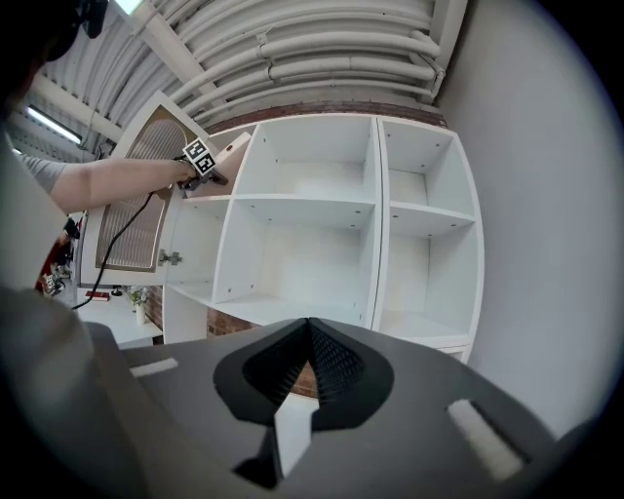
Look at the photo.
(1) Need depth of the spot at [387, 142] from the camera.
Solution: 42.4 cm
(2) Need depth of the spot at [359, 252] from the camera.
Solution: 50.6 cm
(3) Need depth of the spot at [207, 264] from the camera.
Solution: 59.9 cm
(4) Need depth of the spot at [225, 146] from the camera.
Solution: 54.6 cm
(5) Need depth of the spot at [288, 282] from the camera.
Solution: 56.2 cm
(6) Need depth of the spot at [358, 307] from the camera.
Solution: 39.0 cm
